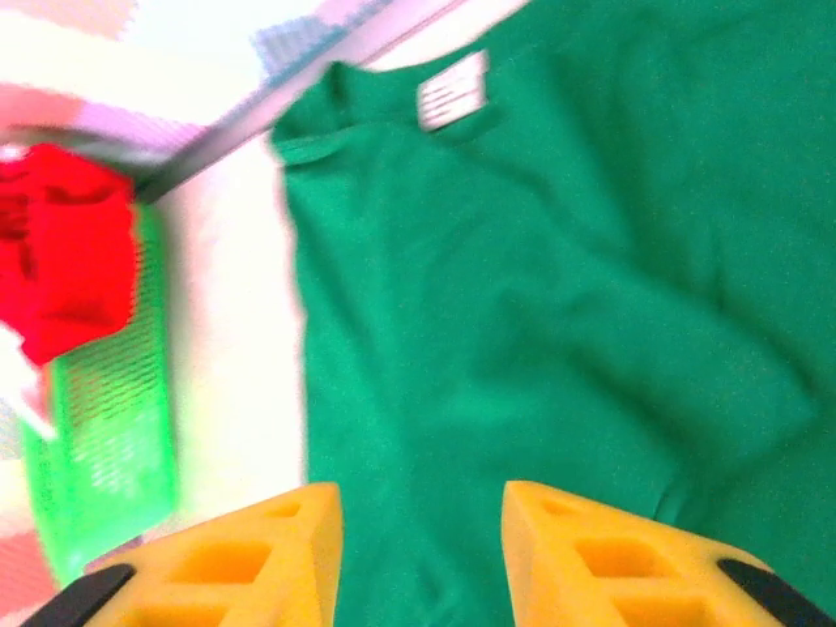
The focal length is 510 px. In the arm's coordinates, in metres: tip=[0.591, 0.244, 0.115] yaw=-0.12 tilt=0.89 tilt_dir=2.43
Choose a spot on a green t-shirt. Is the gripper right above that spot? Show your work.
Green t-shirt: pixel (549, 301)
Going straight down, the gripper lands at: (641, 422)
Gap right in the image ≈ -0.031 m
Gap up in the image ≈ 0.039 m
Image right, in the arm's axes = (cos(yaw), sin(yaw)) = (cos(-0.12), sin(-0.12)) = (0.993, -0.120)
Image up, in the arm's axes = (-sin(yaw), cos(yaw)) = (0.120, 0.993)
Move = gap right · image right + gap up · image up = -0.031 · (0.993, -0.120) + 0.039 · (0.120, 0.993) = (-0.026, 0.042) m
Target = tip + move = (0.591, 0.244) + (-0.026, 0.042) = (0.565, 0.286) m
Distance to move = √((-0.026)² + 0.042²) = 0.049 m
Lined up (within 0.02 m)? 0.049 ≥ 0.02, so no
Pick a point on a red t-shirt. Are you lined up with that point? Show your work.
Red t-shirt: pixel (65, 247)
Going straight down, the gripper lands at: (641, 422)
Gap right in the image ≈ -0.384 m
Gap up in the image ≈ 0.087 m
Image right, in the arm's axes = (cos(yaw), sin(yaw)) = (cos(-0.12), sin(-0.12)) = (0.993, -0.120)
Image up, in the arm's axes = (-sin(yaw), cos(yaw)) = (0.120, 0.993)
Move = gap right · image right + gap up · image up = -0.384 · (0.993, -0.120) + 0.087 · (0.120, 0.993) = (-0.371, 0.132) m
Target = tip + move = (0.591, 0.244) + (-0.371, 0.132) = (0.220, 0.376) m
Distance to move = √((-0.371)² + 0.132²) = 0.394 m
Lined up (within 0.02 m)? 0.394 ≥ 0.02, so no
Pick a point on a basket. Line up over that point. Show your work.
Basket: pixel (105, 444)
Going straight down, the gripper lands at: (641, 422)
Gap right in the image ≈ -0.429 m
Gap up in the image ≈ -0.074 m
Image right, in the arm's axes = (cos(yaw), sin(yaw)) = (cos(-0.12), sin(-0.12)) = (0.993, -0.120)
Image up, in the arm's axes = (-sin(yaw), cos(yaw)) = (0.120, 0.993)
Move = gap right · image right + gap up · image up = -0.429 · (0.993, -0.120) + (-0.074) · (0.120, 0.993) = (-0.435, -0.022) m
Target = tip + move = (0.591, 0.244) + (-0.435, -0.022) = (0.156, 0.222) m
Distance to move = √((-0.435)² + (-0.022)²) = 0.436 m
Lined up before moving (within 0.02 m)? 0.436 ≥ 0.02, so no
